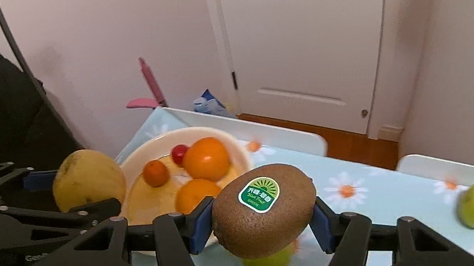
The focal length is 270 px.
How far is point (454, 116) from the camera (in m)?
0.536
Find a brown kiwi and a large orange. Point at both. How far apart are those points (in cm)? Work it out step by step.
Brown kiwi: at (249, 234), depth ≈ 11.4 cm
Large orange: at (205, 160), depth ≈ 31.9 cm
Difference in the image plane ≈ 6.3 cm
Depth difference = 31.9 − 11.4 = 20.5 cm
Straight-line distance = √(difference in the image plane² + depth difference²) = √(6.3² + 20.5²) = 21.4 cm
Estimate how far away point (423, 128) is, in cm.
85.7
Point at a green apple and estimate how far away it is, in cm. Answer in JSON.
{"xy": [273, 264], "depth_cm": 23.2}
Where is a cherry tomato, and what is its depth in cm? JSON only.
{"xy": [178, 152], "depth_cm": 36.1}
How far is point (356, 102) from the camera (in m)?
1.285
